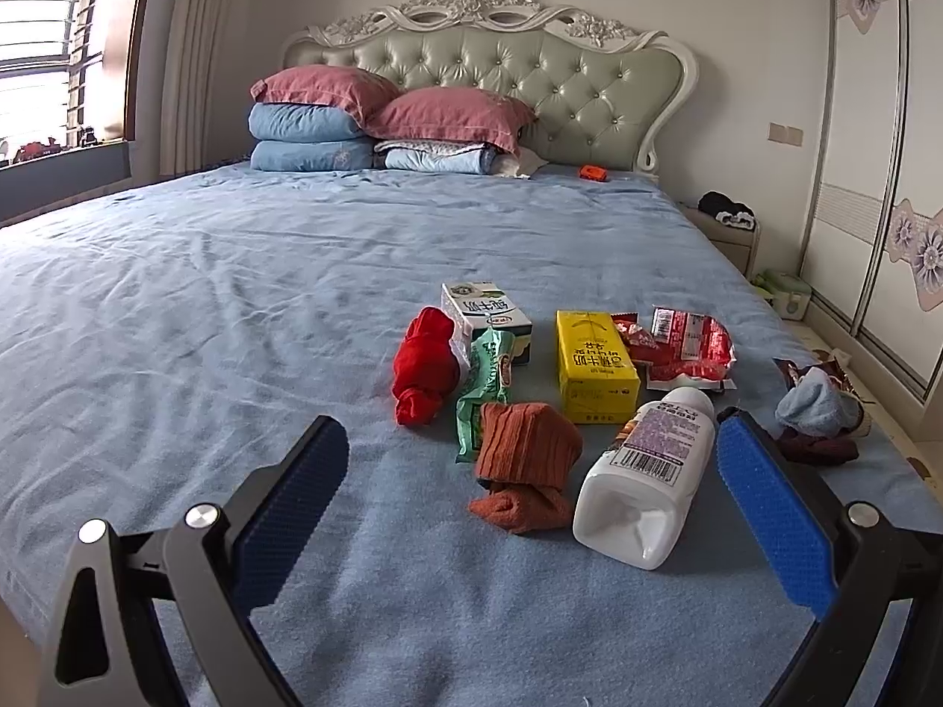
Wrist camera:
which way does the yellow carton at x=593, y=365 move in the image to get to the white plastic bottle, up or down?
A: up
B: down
B
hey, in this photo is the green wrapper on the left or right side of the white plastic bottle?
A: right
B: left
B
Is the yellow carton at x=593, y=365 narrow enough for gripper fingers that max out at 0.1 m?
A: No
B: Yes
B
